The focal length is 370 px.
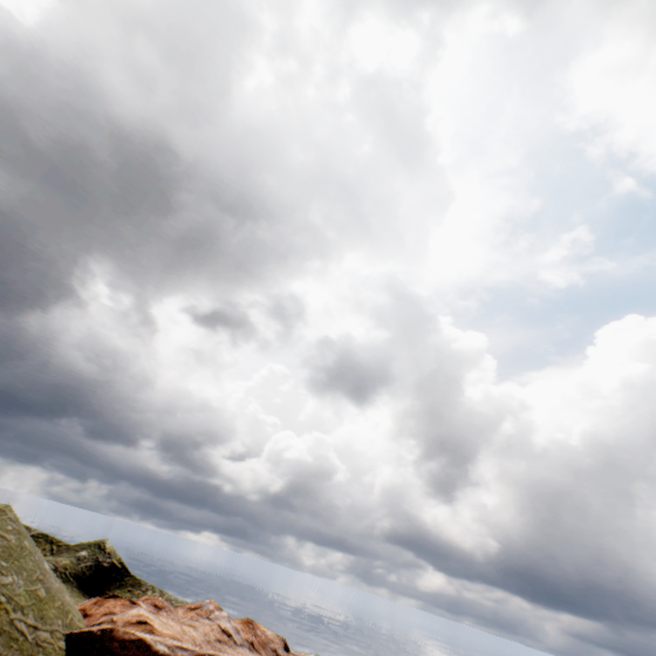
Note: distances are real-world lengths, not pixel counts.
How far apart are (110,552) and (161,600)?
15.6m

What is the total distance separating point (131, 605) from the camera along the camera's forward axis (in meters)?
27.1

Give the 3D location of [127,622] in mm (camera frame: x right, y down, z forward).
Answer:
(-12917, 18949, 23856)

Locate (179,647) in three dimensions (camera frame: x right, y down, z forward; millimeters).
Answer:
(-9105, 19610, 22759)

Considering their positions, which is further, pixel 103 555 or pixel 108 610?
pixel 103 555

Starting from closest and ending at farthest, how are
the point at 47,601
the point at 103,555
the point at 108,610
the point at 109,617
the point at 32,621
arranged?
the point at 32,621 < the point at 47,601 < the point at 109,617 < the point at 108,610 < the point at 103,555

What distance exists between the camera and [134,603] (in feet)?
89.6

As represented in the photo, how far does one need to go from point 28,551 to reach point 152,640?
9.70 metres

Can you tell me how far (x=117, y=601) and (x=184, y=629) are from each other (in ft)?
17.7

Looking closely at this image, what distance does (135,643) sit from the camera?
21.8m

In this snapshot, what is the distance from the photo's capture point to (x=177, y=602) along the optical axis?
37695 millimetres

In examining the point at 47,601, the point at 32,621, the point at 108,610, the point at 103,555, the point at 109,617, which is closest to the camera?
the point at 32,621

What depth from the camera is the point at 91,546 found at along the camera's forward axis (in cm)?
4050

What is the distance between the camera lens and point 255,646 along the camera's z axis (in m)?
34.6

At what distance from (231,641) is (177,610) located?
5119 mm

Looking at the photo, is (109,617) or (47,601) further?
(109,617)

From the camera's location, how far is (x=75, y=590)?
112 feet

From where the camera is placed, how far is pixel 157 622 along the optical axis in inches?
1010

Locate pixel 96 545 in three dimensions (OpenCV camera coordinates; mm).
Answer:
(-25327, 23811, 40745)

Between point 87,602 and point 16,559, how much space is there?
26.0 feet

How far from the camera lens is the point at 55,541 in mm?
42129

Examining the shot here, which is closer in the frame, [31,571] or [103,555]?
[31,571]

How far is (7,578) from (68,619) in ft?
15.6
